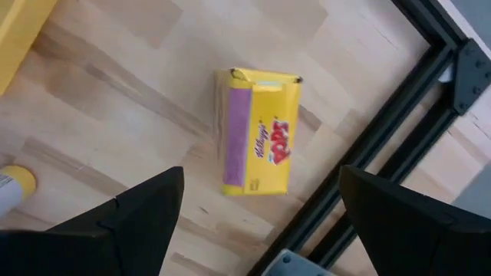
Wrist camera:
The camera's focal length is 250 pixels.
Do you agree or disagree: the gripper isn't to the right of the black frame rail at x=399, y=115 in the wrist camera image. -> agree
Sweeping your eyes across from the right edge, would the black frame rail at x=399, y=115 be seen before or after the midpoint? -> before
